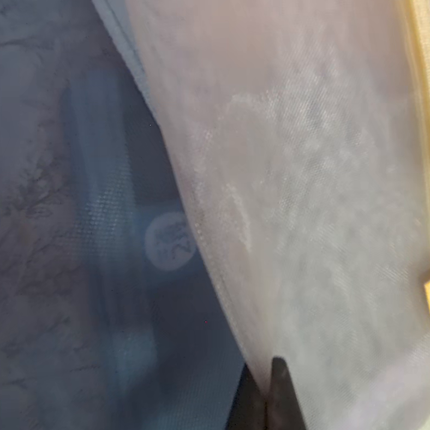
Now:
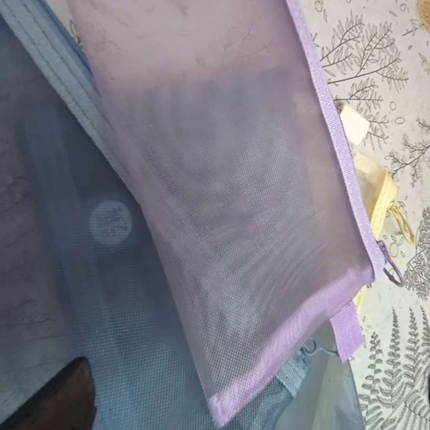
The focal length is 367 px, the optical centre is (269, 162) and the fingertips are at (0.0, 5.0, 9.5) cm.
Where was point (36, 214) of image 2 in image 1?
[79, 210]
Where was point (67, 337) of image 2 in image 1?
[107, 370]
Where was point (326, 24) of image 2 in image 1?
out of view
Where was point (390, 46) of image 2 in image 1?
out of view
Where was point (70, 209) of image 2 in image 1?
[121, 212]
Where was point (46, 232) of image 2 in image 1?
[88, 236]
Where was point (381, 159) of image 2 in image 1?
out of view
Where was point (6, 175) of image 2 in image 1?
[44, 153]
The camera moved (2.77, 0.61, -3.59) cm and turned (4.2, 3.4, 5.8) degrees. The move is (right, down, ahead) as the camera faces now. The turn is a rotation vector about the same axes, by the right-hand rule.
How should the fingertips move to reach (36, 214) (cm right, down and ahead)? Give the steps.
Match in image 1: (79, 210)
Lens distortion: small
With the camera's turn undone = (79, 210) rotated by (-4.2, -3.4, -5.8) degrees = (55, 261)
Parallax in y = 261 - 214 = 47 px
Pixels from centre = 261 - 162 = 99 px
Depth = (focal length * move down - pixels from centre * move ahead) / parallax = (367 * 0.61 - 99 * (-3.59)) / 47 = (223.87 - (-355.41)) / 47 = 579.28 / 47 = 12.3 cm
Right of the camera = (x - centre x) * depth / focal length = (36 - 269) * 12.3 / 367 = -7.8 cm
Down from the camera = (y - centre y) * depth / focal length = (214 - 162) * 12.3 / 367 = 1.7 cm
From the fingertips = (right, down, depth) - fingertips = (-7.8, 1.7, 12.3) - (0.0, 5.0, 9.5) = (-7.8, -3.3, 2.8) cm
Would closing now pinch that exact spot? no
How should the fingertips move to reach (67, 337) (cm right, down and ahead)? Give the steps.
Match in image 1: (107, 370)
Lens distortion: small
With the camera's turn undone = (107, 370) rotated by (-4.2, -3.4, -5.8) degrees = (97, 432)
Parallax in y = 432 - 337 = 95 px
Pixels from centre = 432 - 162 = 270 px
Depth = (focal length * move down - pixels from centre * move ahead) / parallax = (367 * 0.61 - 270 * (-3.59)) / 95 = (223.87 - (-969.3)) / 95 = 1193.17 / 95 = 12.6 cm
Right of the camera ≈ -7.0 cm
Down from the camera ≈ 5.6 cm
From the fingertips = (right, down, depth) - fingertips = (-7.0, 5.6, 12.6) - (0.0, 5.0, 9.5) = (-7.0, 0.6, 3.1) cm
Would closing now pinch that exact spot? no
